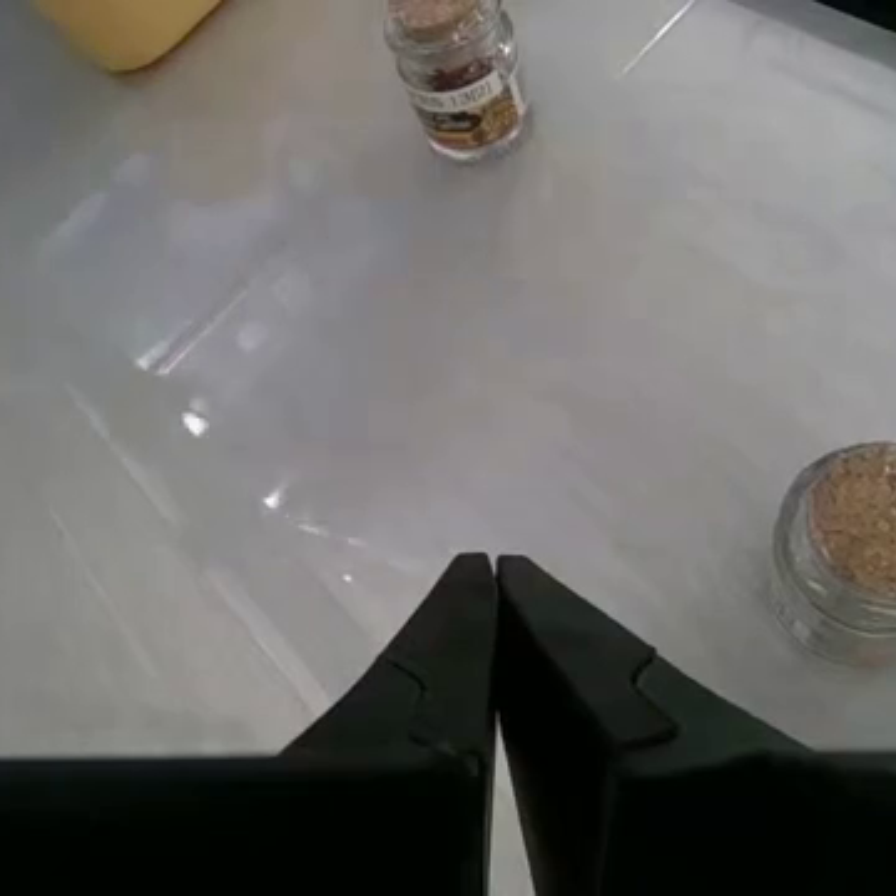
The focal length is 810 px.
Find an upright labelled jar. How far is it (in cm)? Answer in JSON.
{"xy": [459, 73], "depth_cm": 26.7}
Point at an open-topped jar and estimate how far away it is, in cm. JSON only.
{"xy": [887, 546], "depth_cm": 15.2}
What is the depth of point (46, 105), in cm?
41.1
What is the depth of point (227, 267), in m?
0.322
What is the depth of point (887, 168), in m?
0.247
